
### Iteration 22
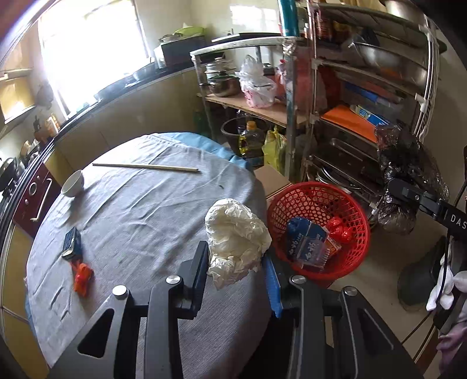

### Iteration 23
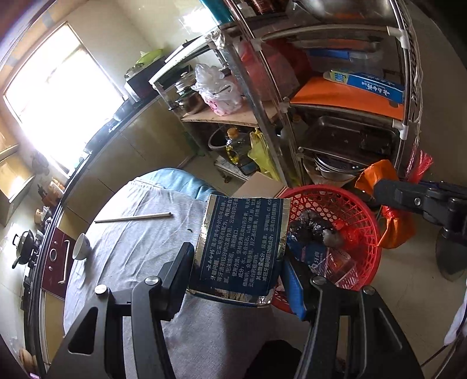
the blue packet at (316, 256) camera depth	29.8 cm
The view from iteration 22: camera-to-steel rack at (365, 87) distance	39.9 cm
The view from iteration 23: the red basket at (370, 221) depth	23.5 cm
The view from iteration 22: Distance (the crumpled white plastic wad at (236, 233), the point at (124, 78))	176.7 cm
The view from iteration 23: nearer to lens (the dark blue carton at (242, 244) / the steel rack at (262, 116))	the dark blue carton
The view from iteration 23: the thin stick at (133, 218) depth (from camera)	46.8 cm
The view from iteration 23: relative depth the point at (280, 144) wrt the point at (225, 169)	-53.5 cm
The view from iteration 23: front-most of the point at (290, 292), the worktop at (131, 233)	the point at (290, 292)
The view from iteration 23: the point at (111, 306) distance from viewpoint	5.6 cm
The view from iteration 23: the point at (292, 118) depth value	73.0 cm
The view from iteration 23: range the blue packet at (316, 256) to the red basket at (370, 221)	12.1 cm
